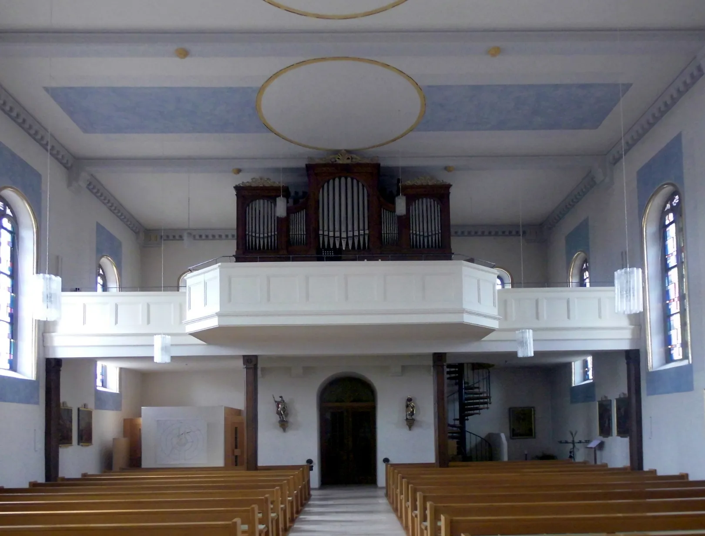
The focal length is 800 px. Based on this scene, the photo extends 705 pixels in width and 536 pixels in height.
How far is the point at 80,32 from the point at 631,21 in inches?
306

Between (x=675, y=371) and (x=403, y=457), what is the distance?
8017mm

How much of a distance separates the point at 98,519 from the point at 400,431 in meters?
12.2

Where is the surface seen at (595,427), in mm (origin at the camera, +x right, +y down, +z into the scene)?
(5539, 3618, 18125)

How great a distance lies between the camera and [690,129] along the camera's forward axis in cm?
1273

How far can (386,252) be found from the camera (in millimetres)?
16141

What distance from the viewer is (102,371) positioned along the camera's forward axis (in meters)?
19.1

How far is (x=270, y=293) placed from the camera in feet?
44.9

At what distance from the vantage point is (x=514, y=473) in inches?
527

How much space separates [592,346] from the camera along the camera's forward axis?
1512 centimetres

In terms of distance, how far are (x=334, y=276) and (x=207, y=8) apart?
509cm

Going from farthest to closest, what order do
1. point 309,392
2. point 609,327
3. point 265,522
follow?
point 309,392 → point 609,327 → point 265,522

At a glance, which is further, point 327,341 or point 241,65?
point 327,341

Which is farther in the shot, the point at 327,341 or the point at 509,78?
the point at 327,341

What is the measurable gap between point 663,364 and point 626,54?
5.73 m

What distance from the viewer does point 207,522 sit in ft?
24.4

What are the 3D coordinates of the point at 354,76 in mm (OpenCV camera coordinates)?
(24, -3028, 12586)

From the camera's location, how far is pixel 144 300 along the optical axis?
49.8ft

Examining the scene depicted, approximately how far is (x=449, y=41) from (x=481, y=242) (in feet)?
37.9

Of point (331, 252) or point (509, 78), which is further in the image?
point (331, 252)

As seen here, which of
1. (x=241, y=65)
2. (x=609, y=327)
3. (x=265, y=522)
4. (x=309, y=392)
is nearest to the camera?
(x=265, y=522)

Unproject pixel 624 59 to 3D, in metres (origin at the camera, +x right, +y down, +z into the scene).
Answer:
(4.18, -3.21, 12.27)

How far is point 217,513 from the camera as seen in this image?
26.6ft
